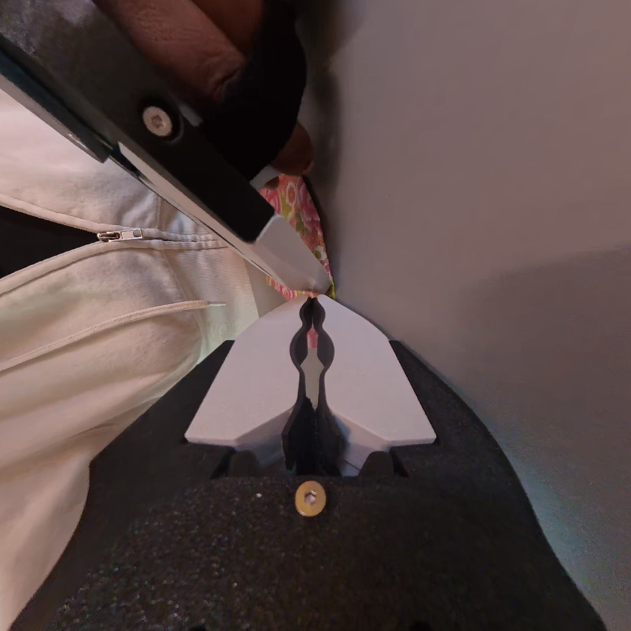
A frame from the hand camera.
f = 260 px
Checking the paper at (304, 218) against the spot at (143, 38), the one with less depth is the spot at (143, 38).
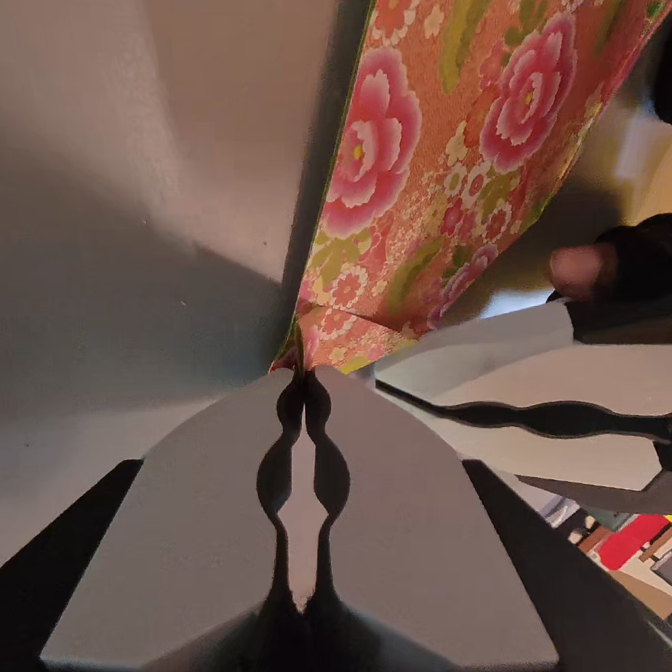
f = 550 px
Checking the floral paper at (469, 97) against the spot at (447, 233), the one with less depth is the floral paper at (469, 97).
